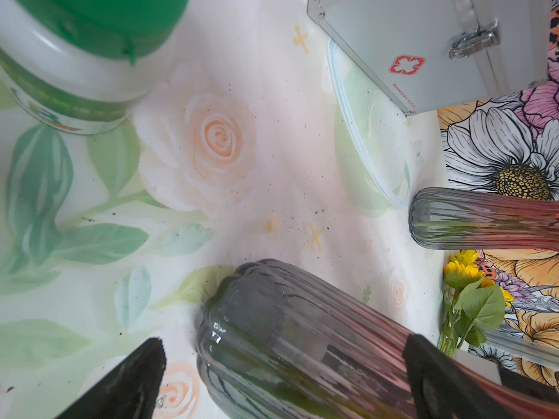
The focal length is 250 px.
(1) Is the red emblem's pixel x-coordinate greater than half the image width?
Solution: Yes
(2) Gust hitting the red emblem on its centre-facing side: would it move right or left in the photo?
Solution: Right
